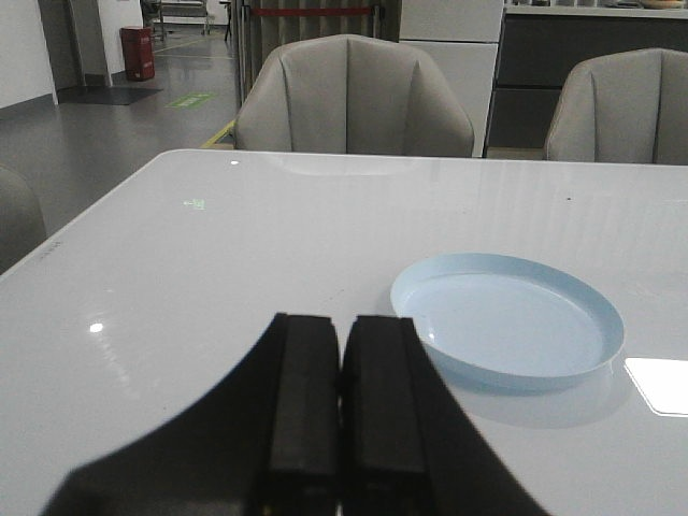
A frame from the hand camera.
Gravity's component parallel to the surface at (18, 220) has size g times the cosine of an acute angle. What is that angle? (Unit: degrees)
10
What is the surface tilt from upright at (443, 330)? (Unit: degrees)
90
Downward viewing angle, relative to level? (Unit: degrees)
27
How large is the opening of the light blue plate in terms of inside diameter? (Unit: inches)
7
